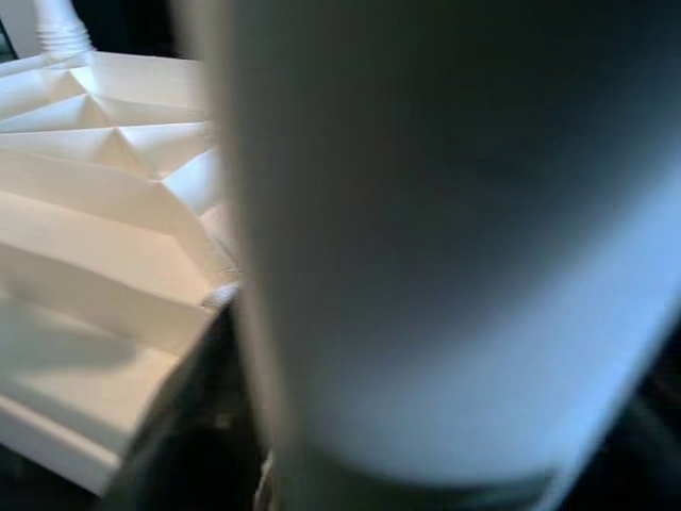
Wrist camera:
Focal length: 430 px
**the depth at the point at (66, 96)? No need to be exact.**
About 33 centimeters

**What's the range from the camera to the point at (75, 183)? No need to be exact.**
About 19 centimeters

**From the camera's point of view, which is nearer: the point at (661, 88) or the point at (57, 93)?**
The point at (661, 88)

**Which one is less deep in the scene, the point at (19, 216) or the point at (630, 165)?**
The point at (630, 165)

